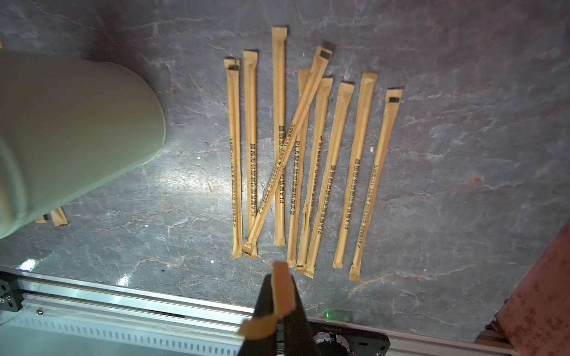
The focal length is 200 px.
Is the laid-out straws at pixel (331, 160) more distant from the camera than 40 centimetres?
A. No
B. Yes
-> A.
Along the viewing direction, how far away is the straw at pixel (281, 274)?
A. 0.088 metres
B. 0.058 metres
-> A.
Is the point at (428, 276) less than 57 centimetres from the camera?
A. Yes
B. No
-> A.
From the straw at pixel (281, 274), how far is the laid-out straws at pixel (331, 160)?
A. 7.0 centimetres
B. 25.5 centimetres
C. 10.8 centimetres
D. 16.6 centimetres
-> D.
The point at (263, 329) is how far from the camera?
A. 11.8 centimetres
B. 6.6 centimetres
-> B.
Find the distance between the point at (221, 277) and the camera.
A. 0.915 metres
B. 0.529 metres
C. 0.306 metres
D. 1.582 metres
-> C.
